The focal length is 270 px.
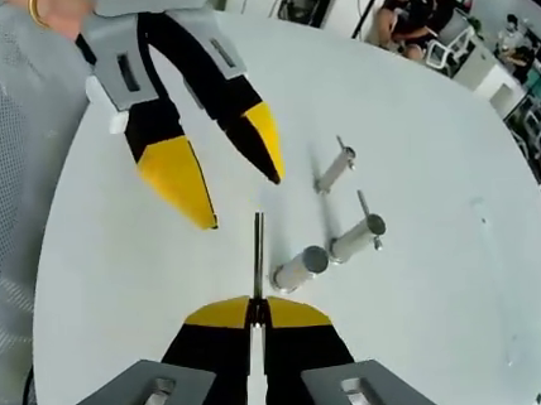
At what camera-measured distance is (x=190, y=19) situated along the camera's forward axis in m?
0.13

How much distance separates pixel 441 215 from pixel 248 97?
31.5cm

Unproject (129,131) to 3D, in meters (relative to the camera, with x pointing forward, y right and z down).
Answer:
(0.107, -0.064, -0.032)

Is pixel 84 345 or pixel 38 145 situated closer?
pixel 84 345

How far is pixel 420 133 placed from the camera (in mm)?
404

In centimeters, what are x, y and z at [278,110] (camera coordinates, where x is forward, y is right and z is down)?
(32.4, 1.2, -11.5)

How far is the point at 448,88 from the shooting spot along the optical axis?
59.1 cm

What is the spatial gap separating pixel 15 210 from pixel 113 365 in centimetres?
19.9

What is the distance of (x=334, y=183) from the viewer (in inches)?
10.29

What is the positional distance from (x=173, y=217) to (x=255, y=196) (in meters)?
0.08

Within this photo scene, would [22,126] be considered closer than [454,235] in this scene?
Yes

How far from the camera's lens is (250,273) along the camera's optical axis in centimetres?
21.8

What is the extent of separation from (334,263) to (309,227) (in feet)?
0.14

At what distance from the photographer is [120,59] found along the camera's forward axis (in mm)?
105

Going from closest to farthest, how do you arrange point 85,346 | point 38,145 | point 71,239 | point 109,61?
1. point 109,61
2. point 85,346
3. point 71,239
4. point 38,145

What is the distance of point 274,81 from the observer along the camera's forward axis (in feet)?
1.17

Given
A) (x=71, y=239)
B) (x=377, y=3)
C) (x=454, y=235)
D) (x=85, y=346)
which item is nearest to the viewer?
(x=85, y=346)

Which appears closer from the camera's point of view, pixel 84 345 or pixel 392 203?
pixel 84 345

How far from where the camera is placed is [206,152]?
0.866 ft

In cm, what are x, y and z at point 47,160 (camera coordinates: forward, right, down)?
(22.9, -25.7, -4.3)

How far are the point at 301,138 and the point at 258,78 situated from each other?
11.7 centimetres

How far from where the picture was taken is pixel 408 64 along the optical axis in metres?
0.57

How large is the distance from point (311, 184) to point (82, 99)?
0.29m
